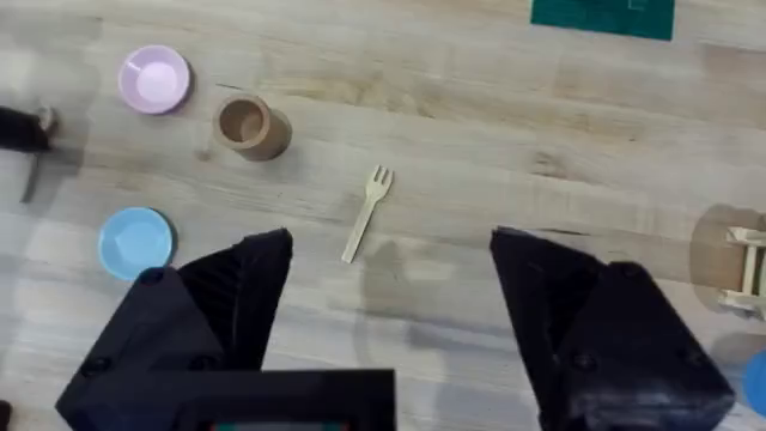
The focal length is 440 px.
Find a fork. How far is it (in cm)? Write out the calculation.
Location: (368, 214)
Opposite edges: (341, 258), (386, 168)
Apparent size = √((386 − 341)² + (258 − 168)²) = 101 px
True size ≈ 11.0 cm
Distance from the camera = focal length × true size ÷ apparent size = 440 × 11.0 ÷ 101 = 47.9 cm
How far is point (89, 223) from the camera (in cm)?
48.3
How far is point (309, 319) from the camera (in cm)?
47.0
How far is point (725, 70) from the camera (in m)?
0.49
